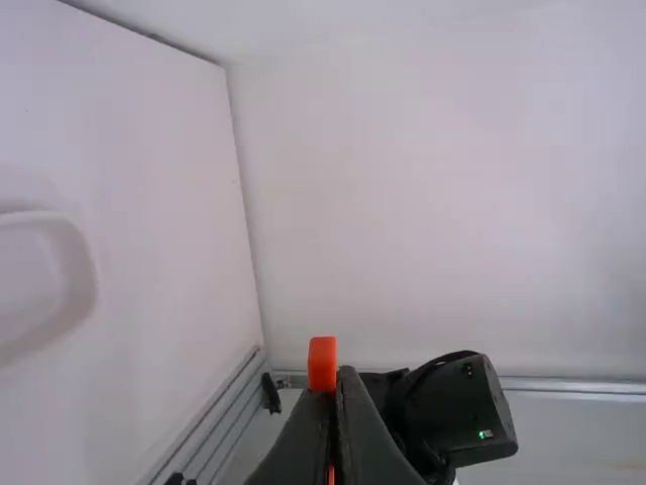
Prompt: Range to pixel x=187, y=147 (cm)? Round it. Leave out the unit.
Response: 75

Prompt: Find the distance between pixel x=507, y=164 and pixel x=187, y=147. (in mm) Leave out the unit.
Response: 655

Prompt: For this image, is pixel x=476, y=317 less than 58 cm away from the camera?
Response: No.

